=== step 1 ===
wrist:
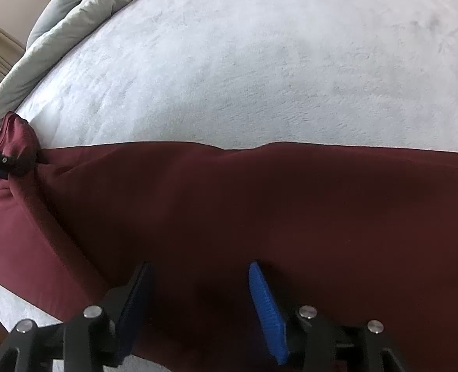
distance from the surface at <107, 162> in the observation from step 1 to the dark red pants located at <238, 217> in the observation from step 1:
5.3 inches.
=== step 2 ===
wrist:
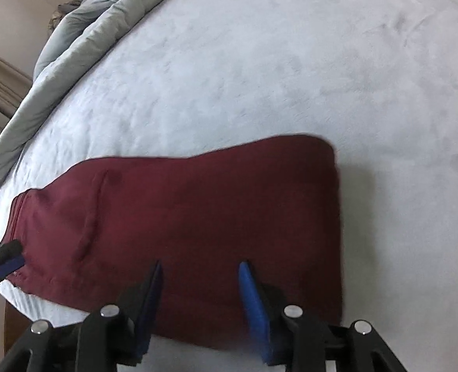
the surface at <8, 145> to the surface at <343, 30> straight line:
38.4 inches.
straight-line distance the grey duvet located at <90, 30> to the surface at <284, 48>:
32.0 inches.
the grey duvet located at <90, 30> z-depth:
26.5 inches.
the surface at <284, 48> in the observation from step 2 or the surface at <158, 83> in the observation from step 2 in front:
The surface at <284, 48> in the observation from step 2.
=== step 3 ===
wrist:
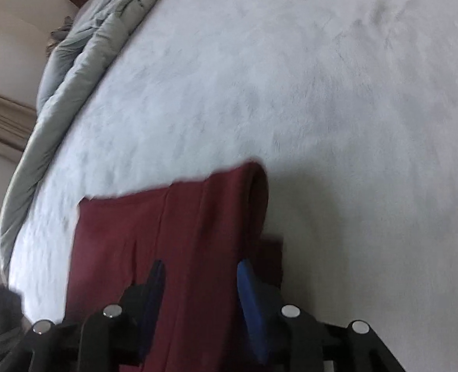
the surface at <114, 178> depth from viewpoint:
15.6 inches.
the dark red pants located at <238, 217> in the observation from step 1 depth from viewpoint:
5.8 inches.
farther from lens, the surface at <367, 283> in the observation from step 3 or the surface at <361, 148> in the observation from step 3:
The surface at <361, 148> in the observation from step 3.
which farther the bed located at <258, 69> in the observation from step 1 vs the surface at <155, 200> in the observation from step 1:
The bed located at <258, 69> in the observation from step 1.
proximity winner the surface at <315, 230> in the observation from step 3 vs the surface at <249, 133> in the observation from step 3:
The surface at <315, 230> in the observation from step 3.
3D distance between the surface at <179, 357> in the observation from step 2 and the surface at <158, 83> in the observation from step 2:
17.4 inches.
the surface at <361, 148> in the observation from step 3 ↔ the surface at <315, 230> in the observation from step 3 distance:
3.0 inches.
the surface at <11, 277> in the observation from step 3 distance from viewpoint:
23.1 inches.
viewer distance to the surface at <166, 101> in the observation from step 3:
15.7 inches.
